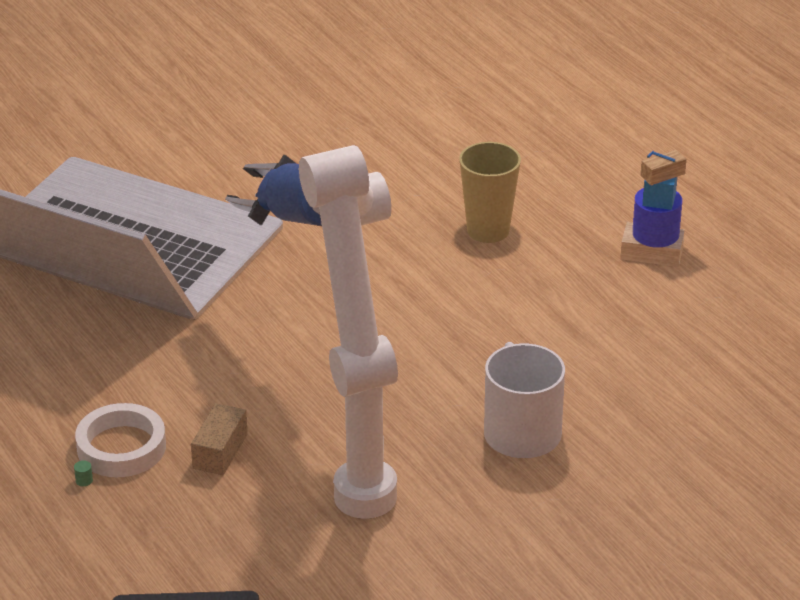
> The mug seen at (523, 400) is how far from the camera? Use metres.
2.55 metres
> The spot at (11, 221) is how far from the camera? Use metres.
2.77 metres
> The cube seen at (660, 194) is how far from the camera? Use metres.
2.84 metres
> The cap seen at (83, 473) is how far from the camera? Use metres.
2.56 metres
> The cylinder seen at (656, 222) is how far from the camera? Use metres.
2.86 metres
> The spot at (97, 217) is how far from the camera? Use metres.
2.96 metres
> How much distance separates the camera from the spot at (563, 403)? Use metres.
2.68 metres
